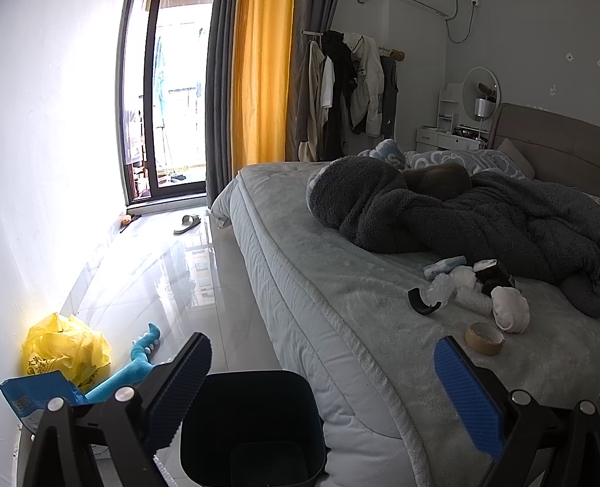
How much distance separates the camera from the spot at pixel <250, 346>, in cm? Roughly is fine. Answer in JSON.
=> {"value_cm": 88}
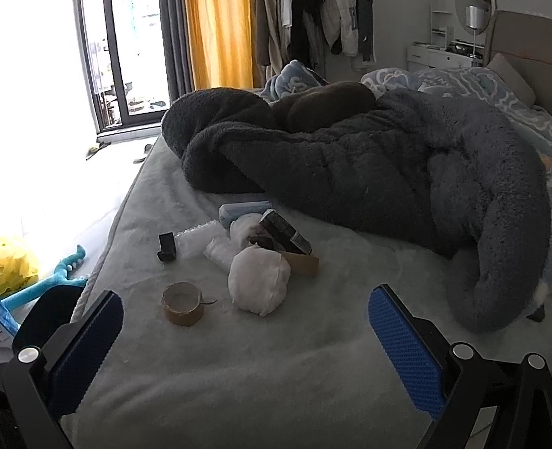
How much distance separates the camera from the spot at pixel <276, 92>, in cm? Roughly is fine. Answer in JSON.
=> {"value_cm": 83}
